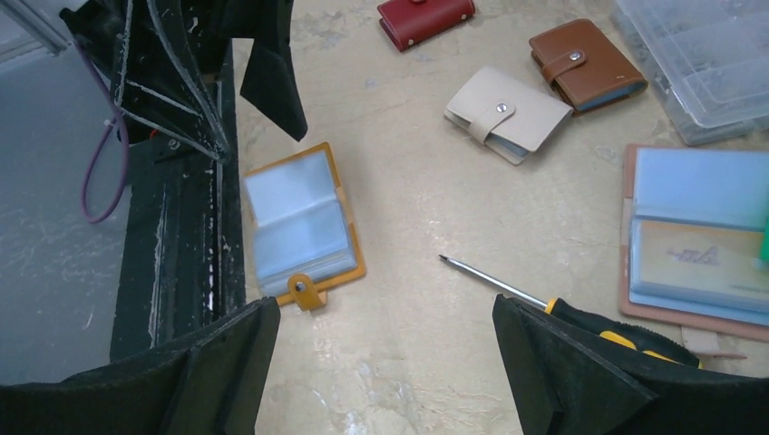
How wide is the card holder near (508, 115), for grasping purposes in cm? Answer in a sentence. A gripper closing on the card holder near (508, 115) needs an opening of about 7.1 cm.
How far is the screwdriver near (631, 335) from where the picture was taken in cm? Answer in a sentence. The camera depth at the screwdriver near (631, 335) is 27.3 cm.
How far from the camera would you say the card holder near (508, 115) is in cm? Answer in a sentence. Measured from the camera, the card holder near (508, 115) is 38.0 cm away.
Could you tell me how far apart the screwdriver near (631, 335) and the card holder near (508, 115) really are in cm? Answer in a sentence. distance from the screwdriver near (631, 335) to the card holder near (508, 115) is roughly 21.9 cm
